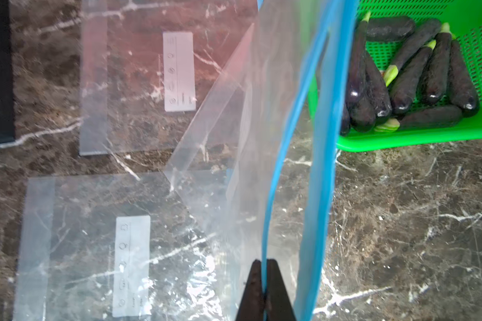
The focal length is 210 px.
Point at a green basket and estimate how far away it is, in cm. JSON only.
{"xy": [471, 0], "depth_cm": 37.9}
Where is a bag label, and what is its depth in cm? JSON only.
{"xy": [178, 41], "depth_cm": 38.2}
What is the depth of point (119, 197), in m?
0.340
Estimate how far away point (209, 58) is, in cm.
38.4
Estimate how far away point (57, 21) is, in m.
0.366
